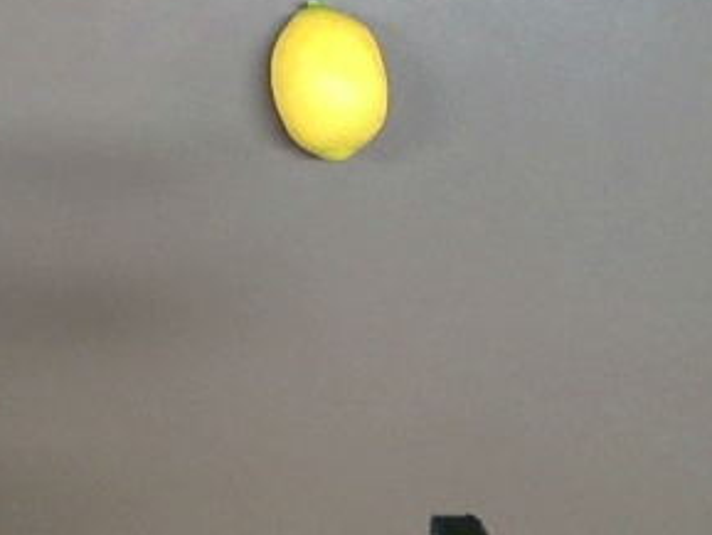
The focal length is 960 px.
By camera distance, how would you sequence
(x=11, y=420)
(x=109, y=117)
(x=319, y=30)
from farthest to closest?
(x=11, y=420), (x=109, y=117), (x=319, y=30)

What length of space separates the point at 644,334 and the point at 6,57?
1.397 ft

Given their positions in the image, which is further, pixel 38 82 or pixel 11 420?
pixel 11 420

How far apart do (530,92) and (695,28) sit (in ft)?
0.33

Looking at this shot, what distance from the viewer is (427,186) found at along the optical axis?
0.59 meters

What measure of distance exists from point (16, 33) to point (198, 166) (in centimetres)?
13.7

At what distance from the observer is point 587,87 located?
583 millimetres

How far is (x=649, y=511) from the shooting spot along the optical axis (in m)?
0.65

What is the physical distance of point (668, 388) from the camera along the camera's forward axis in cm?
63.2

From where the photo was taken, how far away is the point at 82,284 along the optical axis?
1.915ft

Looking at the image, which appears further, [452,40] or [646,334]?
[646,334]

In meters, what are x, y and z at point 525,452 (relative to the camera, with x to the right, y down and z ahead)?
(0.104, 0.115, 0.635)

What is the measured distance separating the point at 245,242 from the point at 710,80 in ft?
0.96

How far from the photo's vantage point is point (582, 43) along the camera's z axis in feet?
1.89

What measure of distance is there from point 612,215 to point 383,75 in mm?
170

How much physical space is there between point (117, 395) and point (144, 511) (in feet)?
0.27

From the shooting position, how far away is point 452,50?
1.872ft

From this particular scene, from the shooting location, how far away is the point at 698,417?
2.097ft

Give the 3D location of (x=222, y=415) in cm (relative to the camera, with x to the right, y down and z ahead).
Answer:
(-8.6, 9.3, 61.2)

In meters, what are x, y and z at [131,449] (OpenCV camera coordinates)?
(-0.145, 0.117, 0.612)

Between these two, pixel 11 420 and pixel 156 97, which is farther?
pixel 11 420

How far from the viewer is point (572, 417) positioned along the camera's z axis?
0.63m

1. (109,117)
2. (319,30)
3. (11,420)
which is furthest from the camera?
(11,420)
